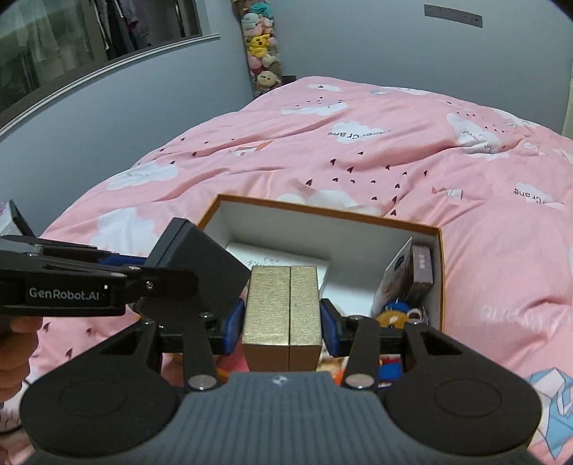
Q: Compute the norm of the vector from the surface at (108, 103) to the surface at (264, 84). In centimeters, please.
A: 129.3
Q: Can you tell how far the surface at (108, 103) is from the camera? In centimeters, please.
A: 110.3
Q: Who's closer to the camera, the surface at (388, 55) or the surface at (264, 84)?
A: surface at (388, 55)
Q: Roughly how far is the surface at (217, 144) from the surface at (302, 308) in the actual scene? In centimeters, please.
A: 65.3
